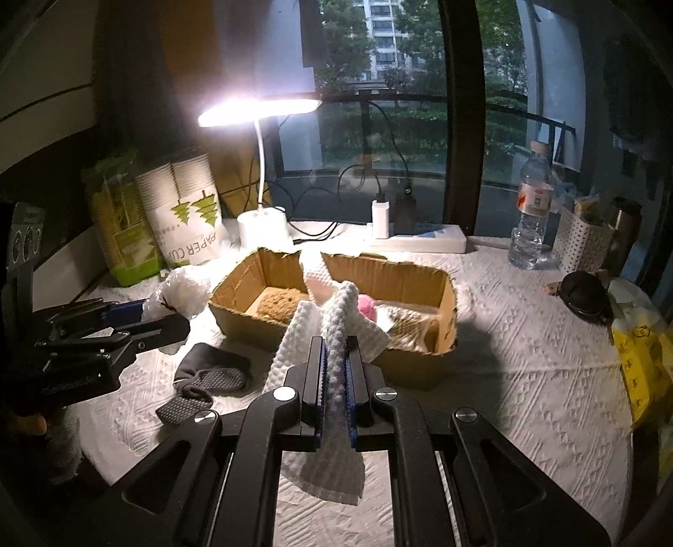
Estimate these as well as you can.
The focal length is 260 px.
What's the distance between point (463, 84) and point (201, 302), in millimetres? around 558 millimetres
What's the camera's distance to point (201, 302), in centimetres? around 15.3 centimetres
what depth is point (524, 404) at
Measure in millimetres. around 188 millimetres
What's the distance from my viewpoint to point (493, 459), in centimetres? around 4.7 centimetres
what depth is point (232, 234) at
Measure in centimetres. around 55.8 centimetres
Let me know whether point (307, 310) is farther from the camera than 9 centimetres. yes
